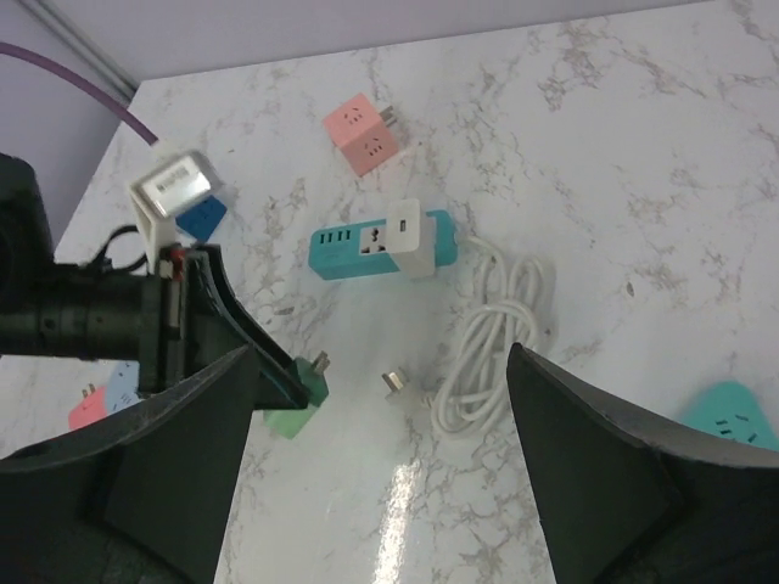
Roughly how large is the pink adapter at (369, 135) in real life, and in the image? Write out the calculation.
Real span ≈ 7.9 cm
Opposite edges: (346, 102), (386, 159)
Span in pixels = √((386 - 346)² + (159 - 102)²) = 70 px
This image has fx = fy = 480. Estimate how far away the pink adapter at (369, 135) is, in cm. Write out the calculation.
Depth = focal length · real span / span in pixels = 480 · 7.9 / 70 = 54.2 cm
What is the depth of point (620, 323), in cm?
41.0
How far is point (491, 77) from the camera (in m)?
0.573
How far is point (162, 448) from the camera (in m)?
0.088
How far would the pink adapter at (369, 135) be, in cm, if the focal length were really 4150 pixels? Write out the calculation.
Depth = focal length · real span / span in pixels = 4150 · 7.9 / 70 = 468.4 cm
